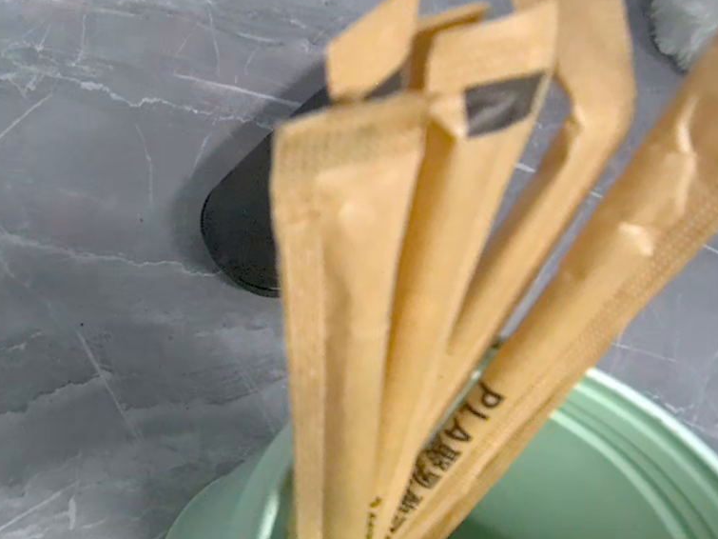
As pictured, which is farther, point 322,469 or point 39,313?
point 39,313

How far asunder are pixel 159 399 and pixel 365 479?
183 mm

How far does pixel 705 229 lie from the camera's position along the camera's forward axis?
10.0 cm

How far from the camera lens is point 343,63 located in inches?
3.14

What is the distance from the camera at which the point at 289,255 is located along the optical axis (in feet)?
0.26

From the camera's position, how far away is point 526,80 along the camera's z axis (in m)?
0.08

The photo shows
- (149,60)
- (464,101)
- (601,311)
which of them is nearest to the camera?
(464,101)

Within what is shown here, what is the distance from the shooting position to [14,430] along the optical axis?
0.746 ft

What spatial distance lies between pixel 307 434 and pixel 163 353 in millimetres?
190

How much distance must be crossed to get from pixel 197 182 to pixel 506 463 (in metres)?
0.22

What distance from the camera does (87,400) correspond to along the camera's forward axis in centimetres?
24.3

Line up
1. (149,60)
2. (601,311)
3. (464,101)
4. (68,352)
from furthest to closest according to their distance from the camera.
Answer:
(149,60) → (68,352) → (601,311) → (464,101)

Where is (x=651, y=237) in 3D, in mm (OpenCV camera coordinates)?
(36, -3, 99)

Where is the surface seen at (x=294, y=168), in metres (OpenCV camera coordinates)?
(-0.008, -0.011, 0.074)

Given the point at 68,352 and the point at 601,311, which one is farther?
the point at 68,352

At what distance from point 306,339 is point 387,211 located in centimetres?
1.9

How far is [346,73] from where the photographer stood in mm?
80

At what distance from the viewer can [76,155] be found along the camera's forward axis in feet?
0.94

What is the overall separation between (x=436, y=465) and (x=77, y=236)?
0.703 feet

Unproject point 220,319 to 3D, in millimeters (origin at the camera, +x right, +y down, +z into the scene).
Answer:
(-62, 21, 280)

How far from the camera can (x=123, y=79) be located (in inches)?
12.28

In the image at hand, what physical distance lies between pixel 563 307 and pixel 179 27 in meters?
0.29
